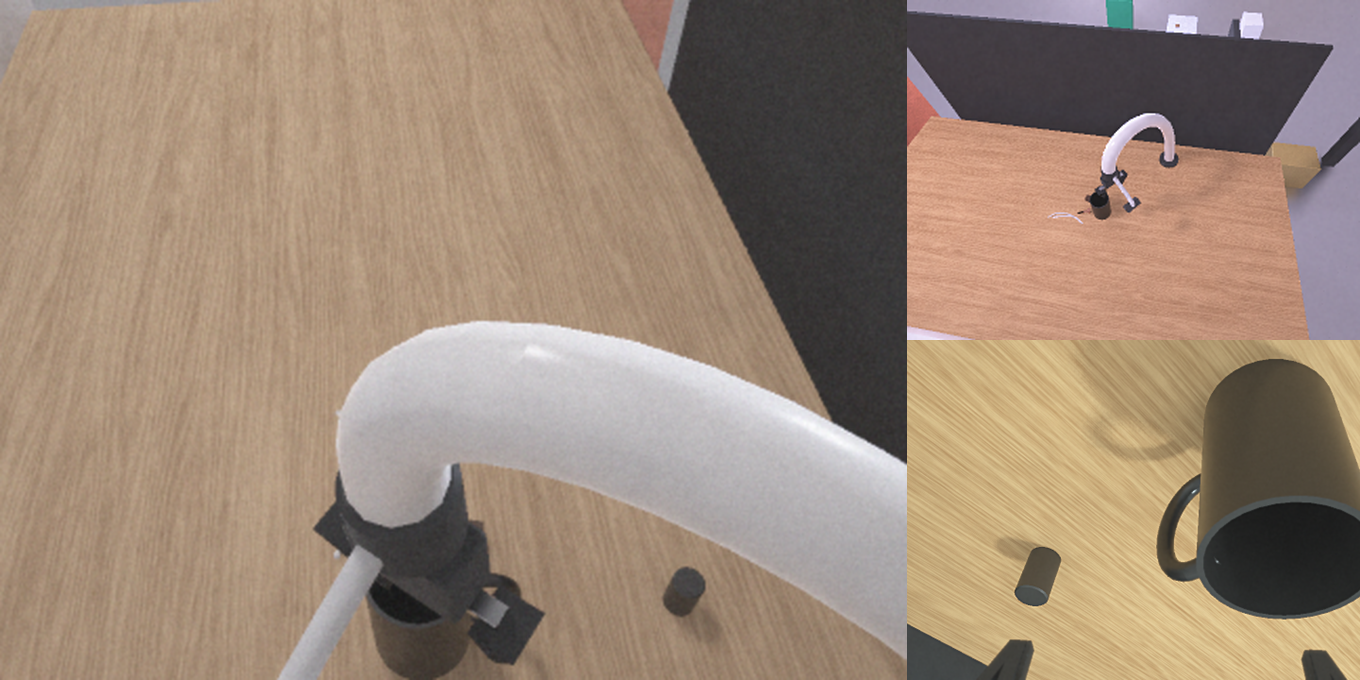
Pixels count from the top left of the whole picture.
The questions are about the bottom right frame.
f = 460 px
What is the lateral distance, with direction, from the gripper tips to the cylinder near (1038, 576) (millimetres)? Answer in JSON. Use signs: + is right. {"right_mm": -102}
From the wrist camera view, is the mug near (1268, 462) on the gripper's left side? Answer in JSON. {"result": false}
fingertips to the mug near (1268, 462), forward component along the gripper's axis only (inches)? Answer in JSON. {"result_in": 3}
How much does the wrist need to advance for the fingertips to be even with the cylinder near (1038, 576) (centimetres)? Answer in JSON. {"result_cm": 16}
